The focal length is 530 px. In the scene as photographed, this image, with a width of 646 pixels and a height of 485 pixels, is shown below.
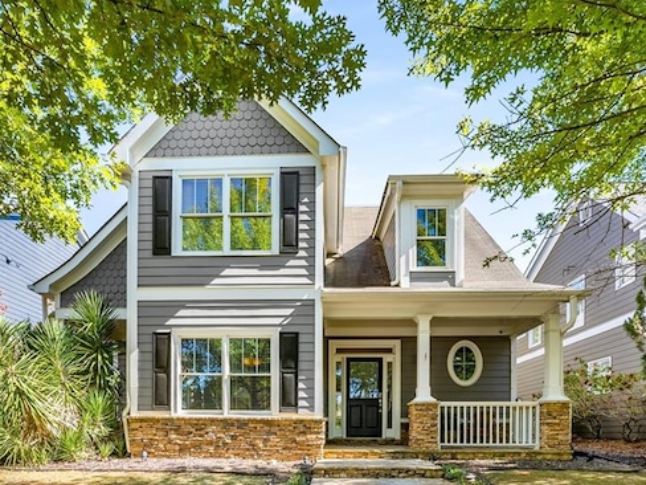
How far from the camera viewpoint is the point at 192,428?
9.90 meters

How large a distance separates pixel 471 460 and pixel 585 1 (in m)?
8.21

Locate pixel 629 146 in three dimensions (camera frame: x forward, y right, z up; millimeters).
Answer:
(5330, 3046, 955)

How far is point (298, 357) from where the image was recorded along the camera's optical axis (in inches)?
394

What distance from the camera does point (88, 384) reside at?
972 cm

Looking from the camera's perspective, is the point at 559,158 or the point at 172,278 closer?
the point at 559,158

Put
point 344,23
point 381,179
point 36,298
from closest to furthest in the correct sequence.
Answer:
point 344,23
point 381,179
point 36,298

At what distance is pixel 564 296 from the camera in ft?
33.9

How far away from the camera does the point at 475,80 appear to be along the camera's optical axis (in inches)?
209

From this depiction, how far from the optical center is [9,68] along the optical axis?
4.46 metres

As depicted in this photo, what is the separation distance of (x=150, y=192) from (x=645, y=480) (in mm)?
9692

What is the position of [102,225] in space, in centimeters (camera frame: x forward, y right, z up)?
(1113, -469, 35)

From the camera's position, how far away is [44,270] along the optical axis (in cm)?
1941

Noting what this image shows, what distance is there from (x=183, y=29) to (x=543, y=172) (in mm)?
4004

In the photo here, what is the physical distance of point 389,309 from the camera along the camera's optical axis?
10.8 meters

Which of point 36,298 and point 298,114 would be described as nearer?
point 298,114

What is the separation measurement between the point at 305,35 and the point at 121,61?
57.3 inches

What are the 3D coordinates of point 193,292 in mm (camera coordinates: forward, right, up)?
(10240, -2519, -968)

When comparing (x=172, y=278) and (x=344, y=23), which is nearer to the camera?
(x=344, y=23)

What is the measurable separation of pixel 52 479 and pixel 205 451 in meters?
2.80

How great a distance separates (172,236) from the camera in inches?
407

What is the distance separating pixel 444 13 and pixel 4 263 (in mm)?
16795

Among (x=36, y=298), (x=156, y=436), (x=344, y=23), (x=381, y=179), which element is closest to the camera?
(x=344, y=23)
